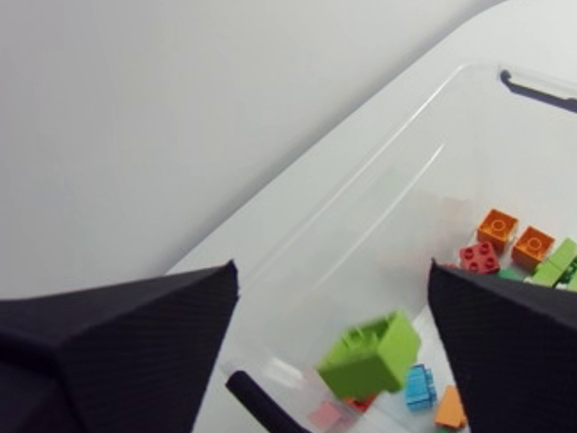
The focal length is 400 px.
[request] delta depth the spot at pixel column 355, row 47 vs the lime brick near column 370, row 357? Roughly is fine. Use a full sentence.
[reply] How much farther the spot at pixel column 355, row 47 is than the lime brick near column 370, row 357 from the camera: 15 in.
[request] How far from the camera would you say the spot at pixel column 569, row 270 is? Roughly is fine. Use a full sentence.
[reply] The spot at pixel column 569, row 270 lies at roughly 11 in from the camera.
[request] Report the depth value at the spot at pixel column 379, row 208. Roughly is fine. Use a full sentence.
[reply] Looking through the camera, the spot at pixel column 379, row 208 is about 10 in away.
[request] Kindly provide the distance between the spot at pixel column 355, row 47 and the lime brick near column 370, row 357. Roughly is fine. Use a full sentence.
[reply] The actual distance between the spot at pixel column 355, row 47 and the lime brick near column 370, row 357 is close to 19 in.
[request] Distance of the spot at pixel column 219, row 327 from camera < 3.1 in? Reply YES or NO.
[reply] NO
[request] Checking: how far is the spot at pixel column 148, row 359 from my camera right now? Roughly is fine. Use a full sentence.
[reply] The distance from the camera to the spot at pixel column 148, row 359 is 3 in.
